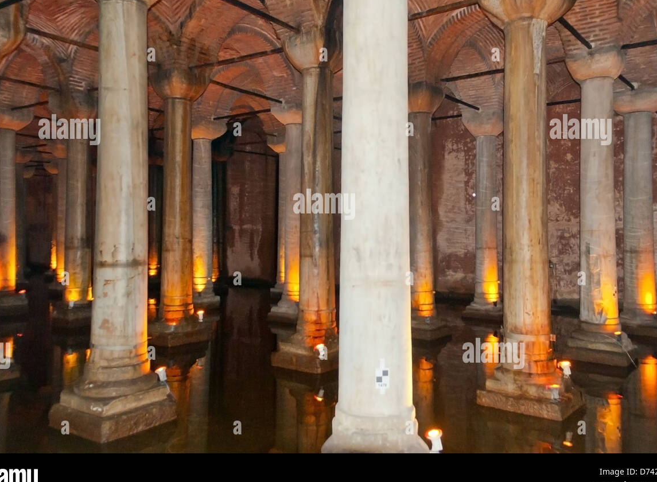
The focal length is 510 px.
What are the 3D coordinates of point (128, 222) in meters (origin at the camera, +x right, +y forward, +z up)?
(-2.13, 5.42, 0.20)

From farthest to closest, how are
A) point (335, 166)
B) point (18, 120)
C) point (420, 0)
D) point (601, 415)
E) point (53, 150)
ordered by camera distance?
point (335, 166) → point (53, 150) → point (18, 120) → point (420, 0) → point (601, 415)

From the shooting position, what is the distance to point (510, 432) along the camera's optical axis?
541cm

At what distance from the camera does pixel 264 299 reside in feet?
52.0

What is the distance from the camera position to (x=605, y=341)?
8288 millimetres

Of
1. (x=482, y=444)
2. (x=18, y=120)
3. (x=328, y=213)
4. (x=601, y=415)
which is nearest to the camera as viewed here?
(x=482, y=444)

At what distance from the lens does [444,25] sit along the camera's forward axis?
10.4m

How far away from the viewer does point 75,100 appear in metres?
11.6

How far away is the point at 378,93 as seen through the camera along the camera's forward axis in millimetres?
3726

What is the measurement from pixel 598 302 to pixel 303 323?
483 cm

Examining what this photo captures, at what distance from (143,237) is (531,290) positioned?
4551 millimetres

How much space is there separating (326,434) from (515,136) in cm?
413

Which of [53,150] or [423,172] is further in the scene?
[53,150]

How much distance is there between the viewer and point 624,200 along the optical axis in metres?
10.8

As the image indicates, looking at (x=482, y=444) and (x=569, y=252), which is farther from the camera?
(x=569, y=252)

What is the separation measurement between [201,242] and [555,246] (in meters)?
10.2

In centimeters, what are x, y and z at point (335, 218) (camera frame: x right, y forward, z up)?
(26, 1940, 84)

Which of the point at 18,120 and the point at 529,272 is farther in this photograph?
the point at 18,120

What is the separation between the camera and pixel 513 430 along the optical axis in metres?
5.45

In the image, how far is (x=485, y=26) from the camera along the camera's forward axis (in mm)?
11676

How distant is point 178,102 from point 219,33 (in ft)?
5.72

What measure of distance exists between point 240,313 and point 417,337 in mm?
4978
